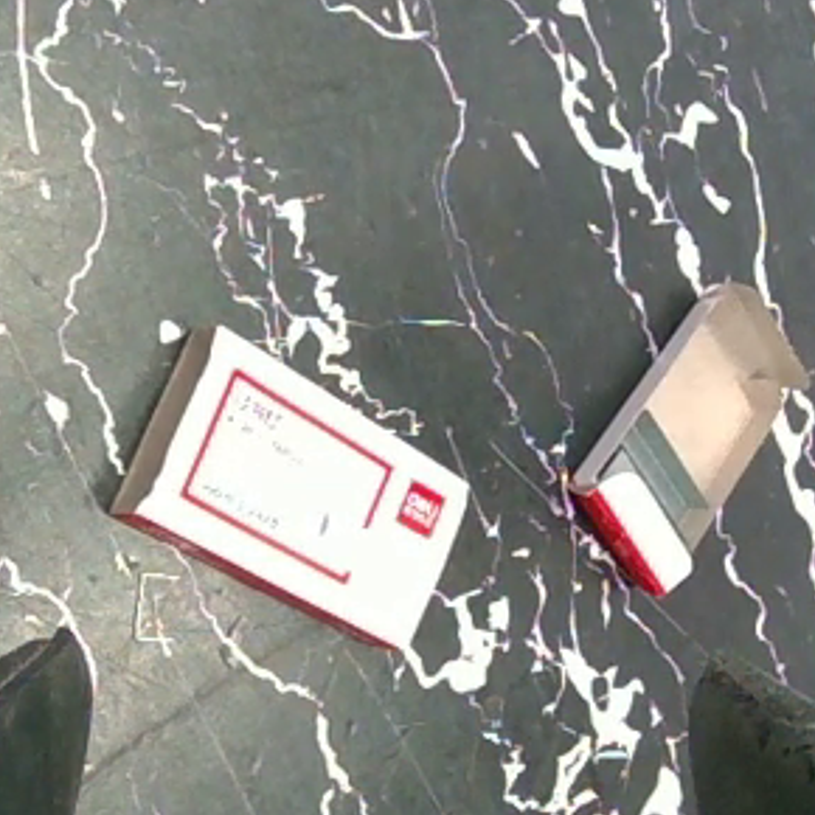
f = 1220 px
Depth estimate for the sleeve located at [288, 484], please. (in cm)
23

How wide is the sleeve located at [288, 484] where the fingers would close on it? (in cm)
4

